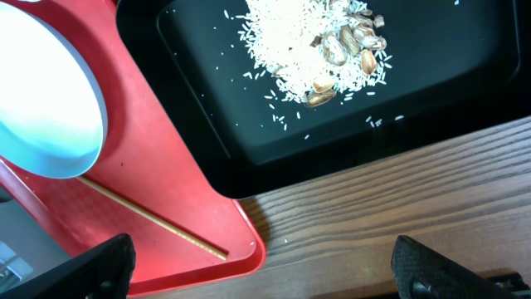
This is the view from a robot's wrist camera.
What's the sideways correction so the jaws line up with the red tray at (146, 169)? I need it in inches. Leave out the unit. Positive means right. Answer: -5.3
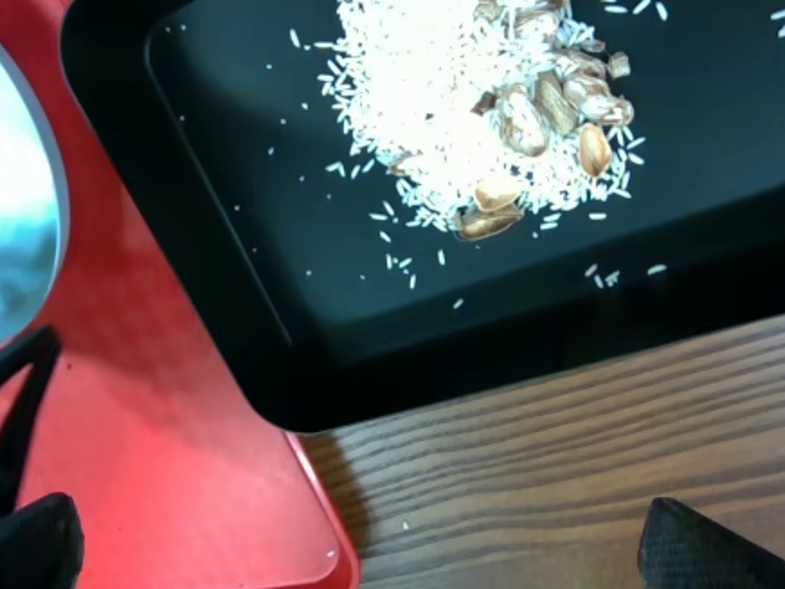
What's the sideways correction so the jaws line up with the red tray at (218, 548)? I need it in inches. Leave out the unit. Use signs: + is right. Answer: -3.4
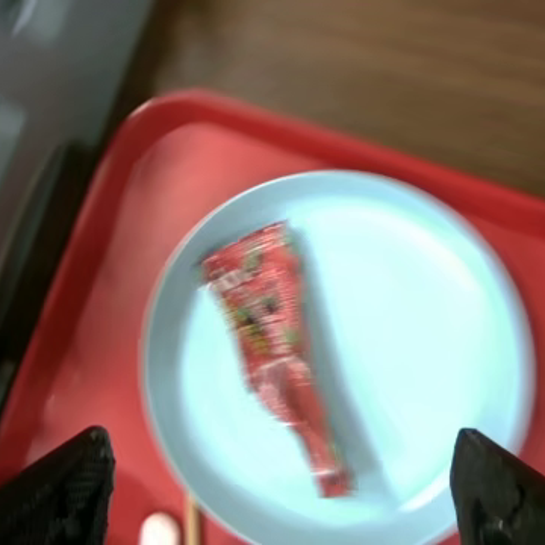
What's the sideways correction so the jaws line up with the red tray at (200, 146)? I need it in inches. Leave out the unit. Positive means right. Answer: -1.9
